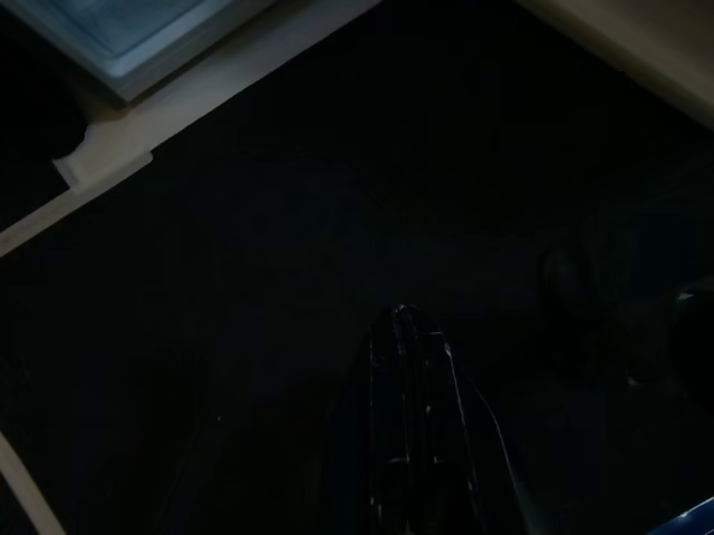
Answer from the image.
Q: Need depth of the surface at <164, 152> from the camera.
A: It's roughly 0.600 m from the lens.
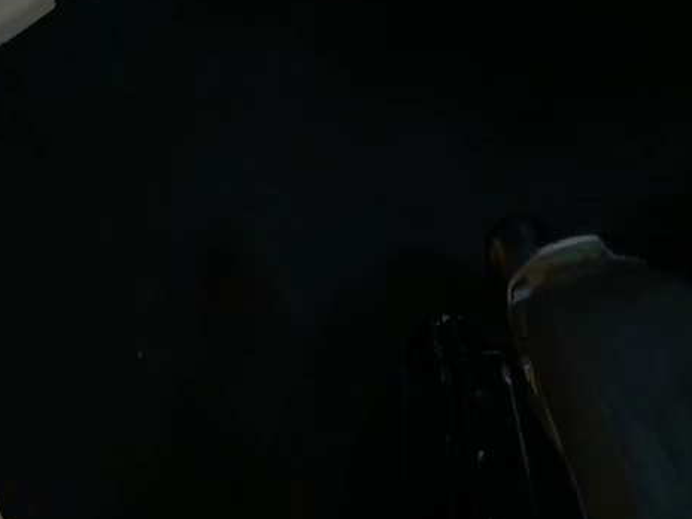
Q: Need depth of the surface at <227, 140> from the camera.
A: It's roughly 0.614 m from the lens.
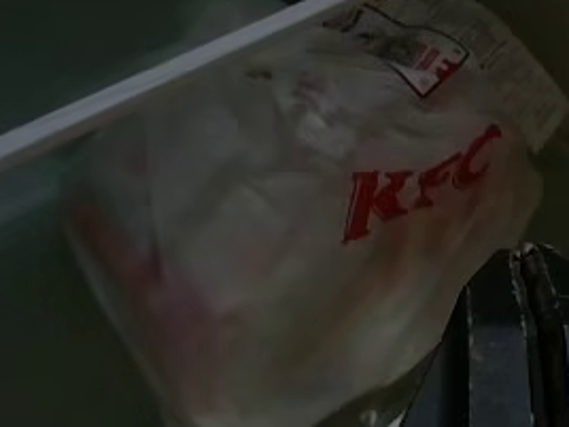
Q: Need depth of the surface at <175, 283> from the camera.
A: It's roughly 0.371 m from the lens.
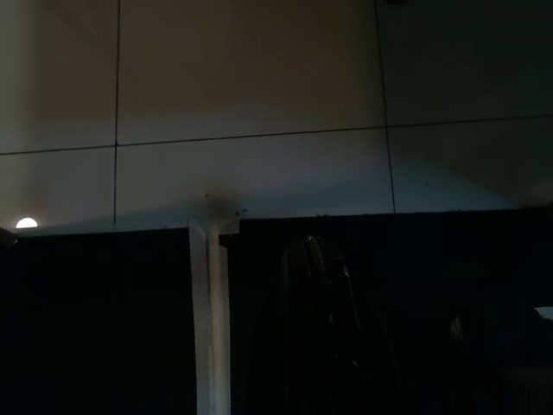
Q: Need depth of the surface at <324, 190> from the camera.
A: It's roughly 0.631 m from the lens.
